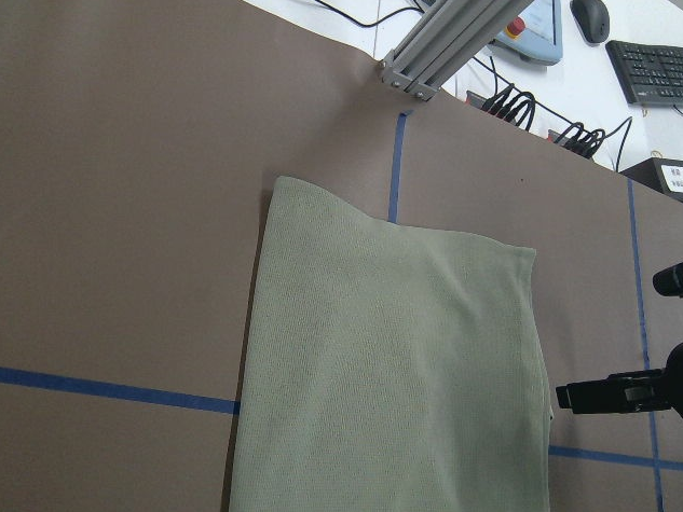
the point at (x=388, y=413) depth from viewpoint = 18.2 inches
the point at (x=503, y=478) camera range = 19.5 inches
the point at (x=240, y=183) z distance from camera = 18.3 inches
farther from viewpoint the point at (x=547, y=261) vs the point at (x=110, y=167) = the point at (x=547, y=261)
